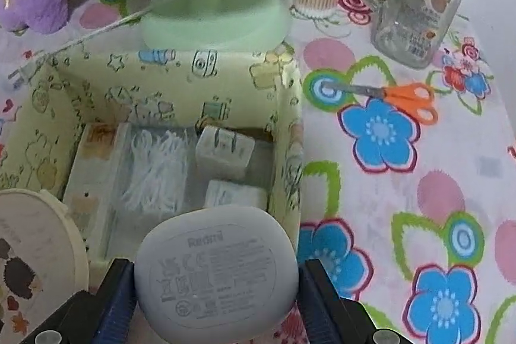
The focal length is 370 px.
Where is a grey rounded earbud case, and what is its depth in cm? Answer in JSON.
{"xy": [215, 273], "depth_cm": 10.7}
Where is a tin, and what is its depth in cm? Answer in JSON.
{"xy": [15, 249], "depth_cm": 13.8}
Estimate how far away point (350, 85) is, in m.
0.348
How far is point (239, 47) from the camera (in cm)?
36.1
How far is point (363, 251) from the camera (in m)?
0.271
